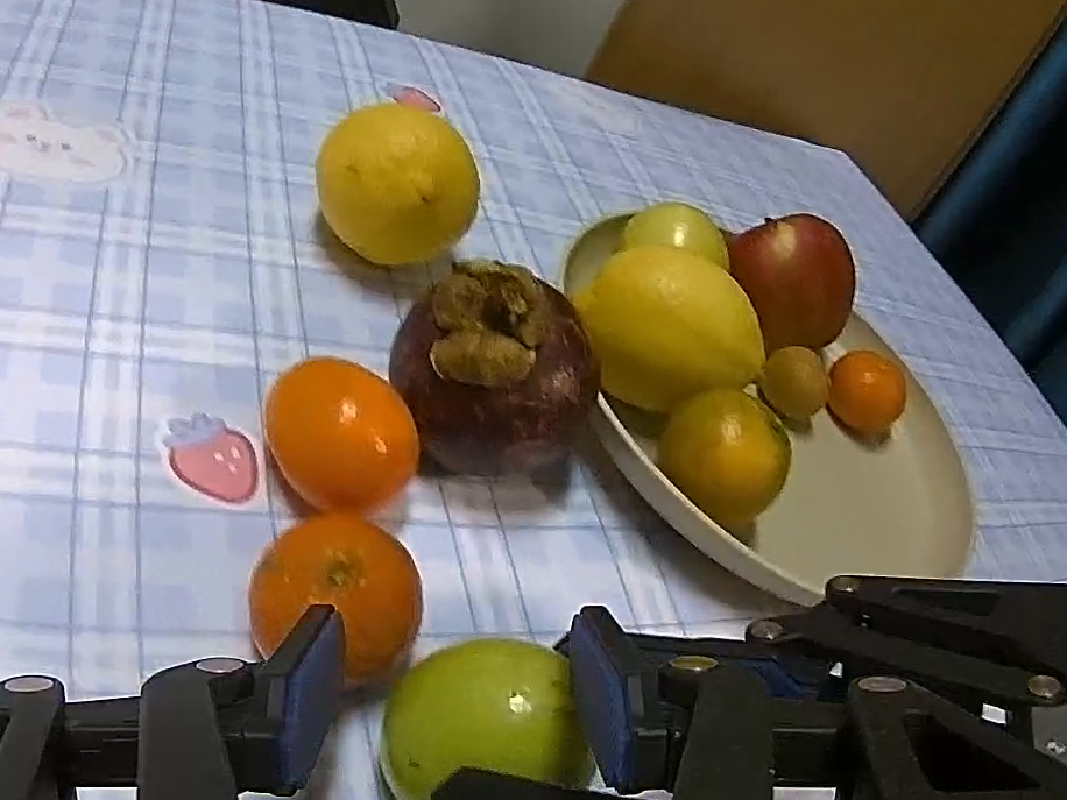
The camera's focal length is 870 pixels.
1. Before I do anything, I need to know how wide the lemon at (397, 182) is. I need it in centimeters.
5.4
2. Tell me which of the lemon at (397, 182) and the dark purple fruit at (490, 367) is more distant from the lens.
lemon
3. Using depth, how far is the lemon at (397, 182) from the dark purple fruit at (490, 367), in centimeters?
8.3
